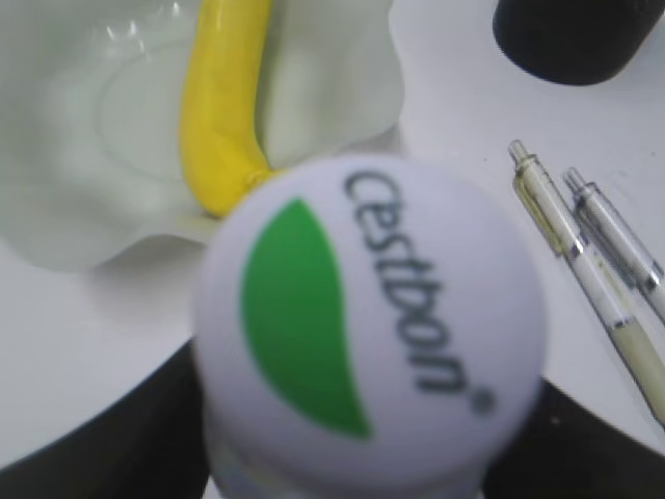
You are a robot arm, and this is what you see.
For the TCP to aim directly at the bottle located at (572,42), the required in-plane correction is 11.4 cm to the right and 7.1 cm up.
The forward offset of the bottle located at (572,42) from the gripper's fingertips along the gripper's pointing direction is 17.2 cm.
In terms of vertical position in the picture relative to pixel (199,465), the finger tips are further up.
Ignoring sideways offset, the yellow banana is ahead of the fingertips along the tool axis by 9.7 cm.
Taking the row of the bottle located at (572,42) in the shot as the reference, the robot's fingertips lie below it.
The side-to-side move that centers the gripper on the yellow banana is 4.6 cm to the left.
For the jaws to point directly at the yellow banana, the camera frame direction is up.
